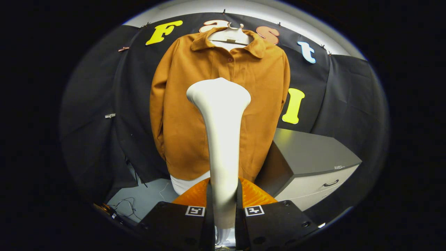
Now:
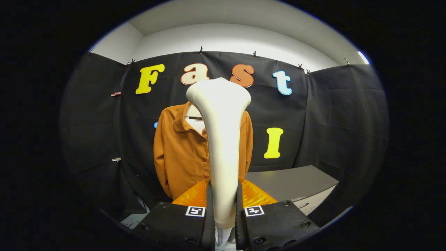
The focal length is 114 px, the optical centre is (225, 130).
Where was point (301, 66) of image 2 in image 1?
[324, 47]
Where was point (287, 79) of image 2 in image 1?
[312, 51]
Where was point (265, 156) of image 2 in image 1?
[284, 119]
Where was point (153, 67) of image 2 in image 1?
[170, 23]
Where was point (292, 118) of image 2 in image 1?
[314, 86]
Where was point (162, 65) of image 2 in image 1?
[180, 21]
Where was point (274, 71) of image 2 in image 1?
[299, 41]
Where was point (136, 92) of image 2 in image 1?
[147, 43]
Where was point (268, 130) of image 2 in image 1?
[290, 90]
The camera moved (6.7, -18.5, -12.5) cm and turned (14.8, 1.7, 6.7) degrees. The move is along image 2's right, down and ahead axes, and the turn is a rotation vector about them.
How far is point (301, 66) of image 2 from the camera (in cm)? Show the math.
Same point in image 1: (324, 47)
Lens distortion: too large to triangulate
Estimated depth ~ 89.4 cm
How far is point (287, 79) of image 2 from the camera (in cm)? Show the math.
Same point in image 1: (312, 51)
Lens distortion: too large to triangulate
Estimated depth ~ 86.0 cm
